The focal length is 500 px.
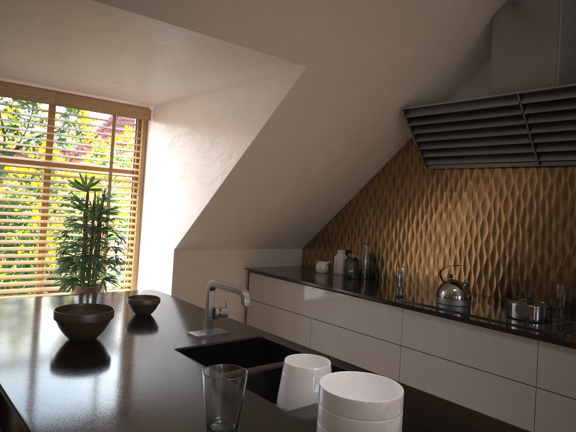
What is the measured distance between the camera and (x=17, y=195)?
358cm

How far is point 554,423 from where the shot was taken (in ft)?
7.25

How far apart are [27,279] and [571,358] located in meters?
3.46

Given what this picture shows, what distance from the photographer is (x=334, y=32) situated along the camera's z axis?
8.26 feet

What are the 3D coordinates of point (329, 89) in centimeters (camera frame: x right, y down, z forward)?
(24, -60, 286)

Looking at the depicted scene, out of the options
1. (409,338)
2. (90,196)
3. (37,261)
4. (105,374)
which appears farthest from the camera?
(90,196)

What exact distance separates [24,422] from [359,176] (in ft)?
9.76

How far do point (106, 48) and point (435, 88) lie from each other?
2.01 metres

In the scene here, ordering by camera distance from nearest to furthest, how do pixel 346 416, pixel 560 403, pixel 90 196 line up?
pixel 346 416 < pixel 560 403 < pixel 90 196

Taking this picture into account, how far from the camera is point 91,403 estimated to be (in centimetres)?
125

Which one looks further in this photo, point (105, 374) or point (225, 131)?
point (225, 131)

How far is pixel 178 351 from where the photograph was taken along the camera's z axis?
1726mm

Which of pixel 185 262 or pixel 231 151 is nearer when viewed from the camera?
pixel 231 151

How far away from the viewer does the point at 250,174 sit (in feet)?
10.6

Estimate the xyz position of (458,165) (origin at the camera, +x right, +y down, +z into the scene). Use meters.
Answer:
(1.11, -0.19, 3.26)

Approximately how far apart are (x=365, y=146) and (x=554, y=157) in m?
1.19

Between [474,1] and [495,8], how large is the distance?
191 mm

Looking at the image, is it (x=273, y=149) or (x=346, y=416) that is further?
(x=273, y=149)

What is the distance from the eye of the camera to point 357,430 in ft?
3.24

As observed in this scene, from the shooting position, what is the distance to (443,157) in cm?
333

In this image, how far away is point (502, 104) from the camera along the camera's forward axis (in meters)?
2.77

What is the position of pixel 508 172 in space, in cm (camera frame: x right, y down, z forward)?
(135, -14, 305)

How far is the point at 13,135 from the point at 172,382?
9.00 ft
